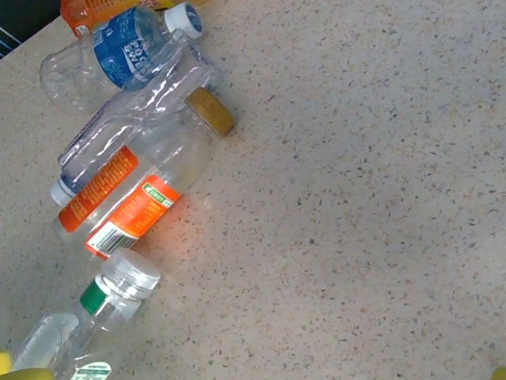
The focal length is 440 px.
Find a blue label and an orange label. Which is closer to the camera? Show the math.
Blue label: at (121, 52), depth ≈ 37.1 cm
Orange label: at (123, 163), depth ≈ 31.8 cm
Compare the depths: 31.8 < 37.1
Closer: orange label
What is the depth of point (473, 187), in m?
0.26
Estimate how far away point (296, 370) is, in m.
0.27
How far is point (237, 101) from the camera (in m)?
0.36
